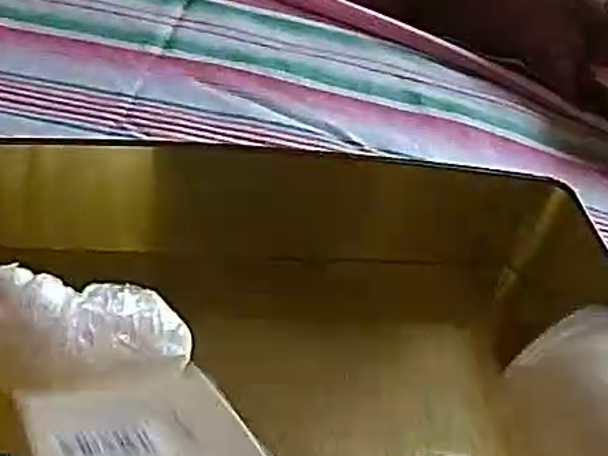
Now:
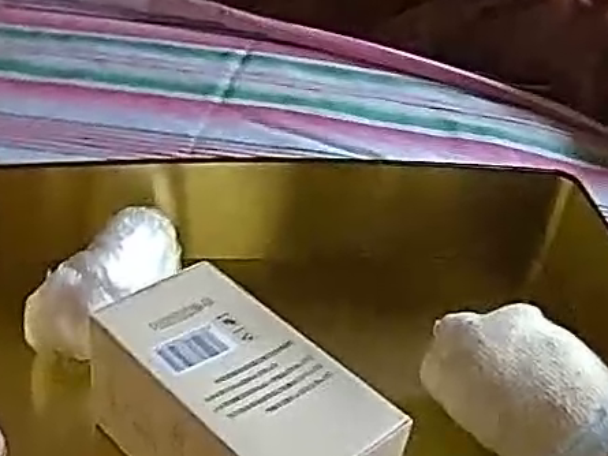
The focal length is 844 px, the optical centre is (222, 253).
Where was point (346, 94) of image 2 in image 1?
[302, 54]
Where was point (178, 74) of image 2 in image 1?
[113, 18]
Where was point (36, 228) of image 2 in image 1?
out of view
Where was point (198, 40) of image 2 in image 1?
out of view
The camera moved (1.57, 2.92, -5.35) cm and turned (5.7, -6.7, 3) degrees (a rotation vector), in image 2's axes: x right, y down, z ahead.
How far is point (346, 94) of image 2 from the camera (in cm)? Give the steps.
In image 1: (302, 54)
Lens distortion: small
With the camera's turn undone = (302, 54) rotated by (-5.7, 6.7, -3) degrees = (392, 132)
Disparity in x = 392 - 346 = 46 px
Pixels from centre = 392 - 222 = 170 px
Depth = (focal length * move right - pixels from centre * move ahead) / disparity = (844 * 1.57 - 170 * (-5.35)) / 46 = (1325.08 - (-909.5)) / 46 = 2234.58 / 46 = 48.6 cm
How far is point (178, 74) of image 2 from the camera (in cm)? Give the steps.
In image 1: (113, 18)
Lens distortion: too large to triangulate
Estimated depth ≈ 50.7 cm
